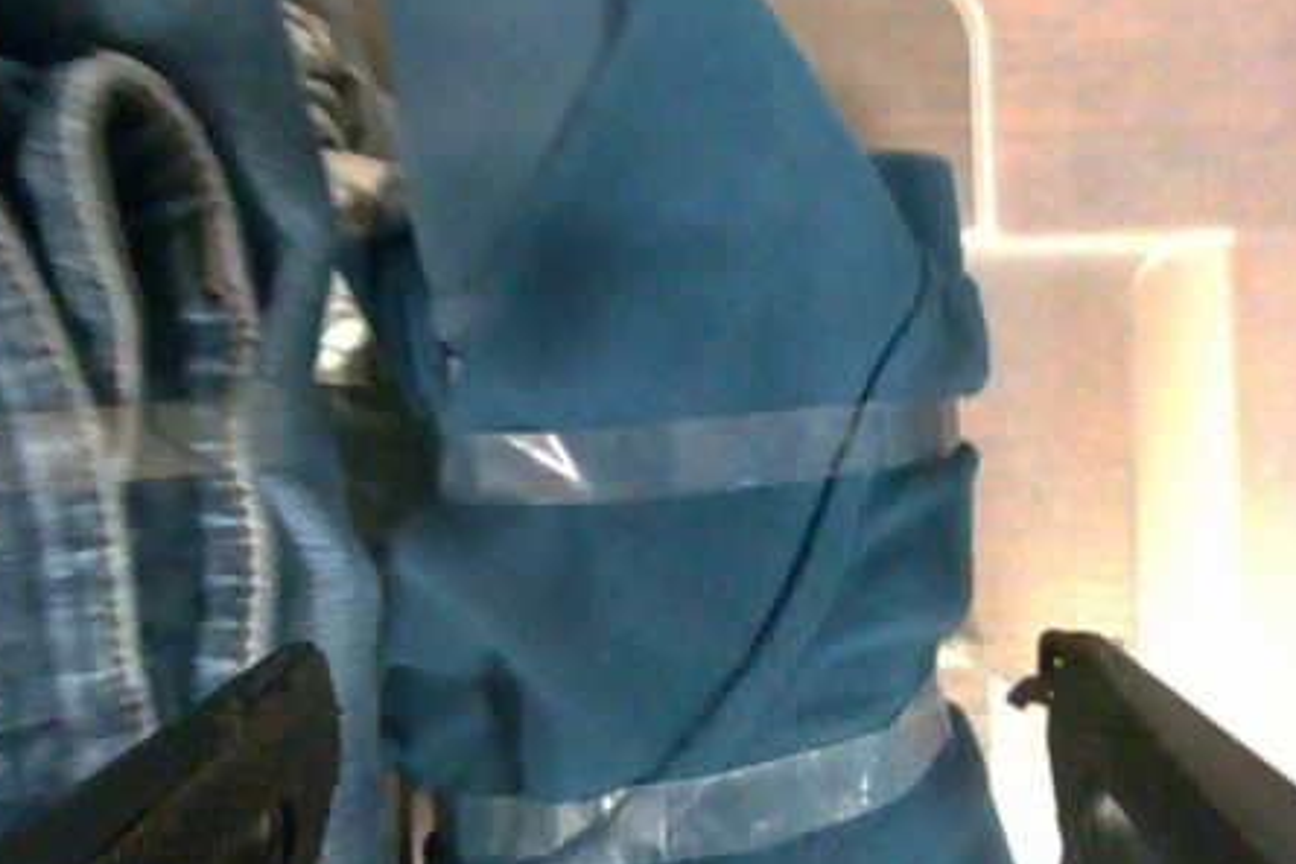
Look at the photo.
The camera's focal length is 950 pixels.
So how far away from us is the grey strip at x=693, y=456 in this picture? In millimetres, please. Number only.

164

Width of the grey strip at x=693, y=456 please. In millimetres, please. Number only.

12

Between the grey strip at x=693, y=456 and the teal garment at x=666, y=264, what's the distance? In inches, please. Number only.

1.3

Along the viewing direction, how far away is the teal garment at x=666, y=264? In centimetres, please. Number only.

16.5

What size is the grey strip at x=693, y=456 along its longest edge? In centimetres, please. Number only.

10.0

